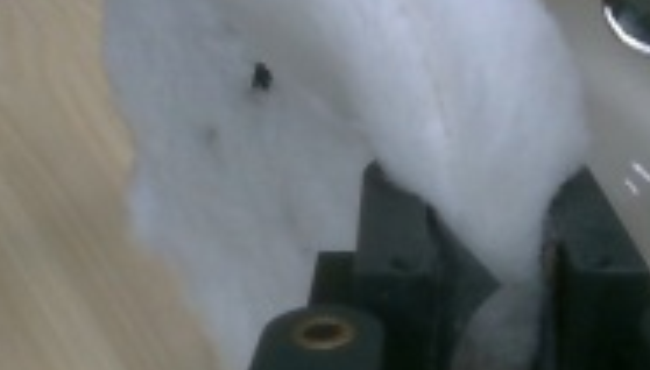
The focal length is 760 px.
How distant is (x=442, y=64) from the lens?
86 mm

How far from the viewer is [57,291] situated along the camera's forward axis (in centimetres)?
34.4

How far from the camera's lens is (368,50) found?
88 millimetres

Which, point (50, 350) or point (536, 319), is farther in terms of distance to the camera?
point (50, 350)

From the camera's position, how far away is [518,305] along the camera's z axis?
86mm

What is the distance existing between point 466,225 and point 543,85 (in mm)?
19

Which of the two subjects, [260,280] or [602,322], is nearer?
[602,322]

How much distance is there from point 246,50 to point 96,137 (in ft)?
0.935

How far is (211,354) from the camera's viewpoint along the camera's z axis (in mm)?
317

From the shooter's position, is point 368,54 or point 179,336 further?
point 179,336

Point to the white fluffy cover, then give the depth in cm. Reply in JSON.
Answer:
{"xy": [326, 54], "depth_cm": 9.4}

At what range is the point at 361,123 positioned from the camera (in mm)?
94

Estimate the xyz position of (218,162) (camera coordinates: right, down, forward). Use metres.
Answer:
(-0.021, -0.005, 0.153)

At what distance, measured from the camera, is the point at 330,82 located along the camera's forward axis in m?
0.096

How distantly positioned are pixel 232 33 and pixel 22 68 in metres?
0.337

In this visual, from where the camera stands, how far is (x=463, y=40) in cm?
8.6

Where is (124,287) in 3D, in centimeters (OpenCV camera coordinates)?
(-8.6, 4.4, 34.0)

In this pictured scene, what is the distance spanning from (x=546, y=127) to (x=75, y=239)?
0.306 meters
